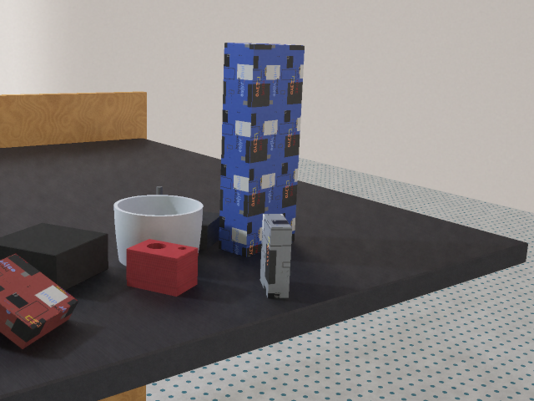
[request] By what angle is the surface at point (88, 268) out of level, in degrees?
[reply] 90 deg
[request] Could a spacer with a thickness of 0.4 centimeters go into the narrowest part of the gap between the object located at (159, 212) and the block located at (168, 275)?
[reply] yes
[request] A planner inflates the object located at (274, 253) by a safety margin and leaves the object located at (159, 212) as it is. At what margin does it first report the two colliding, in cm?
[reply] 8.7 centimeters
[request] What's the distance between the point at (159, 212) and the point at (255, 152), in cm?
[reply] 14.7 centimeters
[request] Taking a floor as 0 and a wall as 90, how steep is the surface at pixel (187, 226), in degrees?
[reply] 87 deg
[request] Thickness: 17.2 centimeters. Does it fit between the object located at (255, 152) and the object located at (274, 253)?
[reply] no
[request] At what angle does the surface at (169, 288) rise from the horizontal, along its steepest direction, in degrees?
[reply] 90 deg
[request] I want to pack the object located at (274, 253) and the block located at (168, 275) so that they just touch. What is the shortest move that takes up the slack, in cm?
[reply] 7.0 centimeters
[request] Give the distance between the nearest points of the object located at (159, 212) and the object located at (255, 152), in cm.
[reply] 3.1 centimeters
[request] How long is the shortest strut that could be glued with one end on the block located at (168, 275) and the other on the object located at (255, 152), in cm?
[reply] 11.3 centimeters
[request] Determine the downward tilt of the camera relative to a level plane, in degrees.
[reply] 13 deg
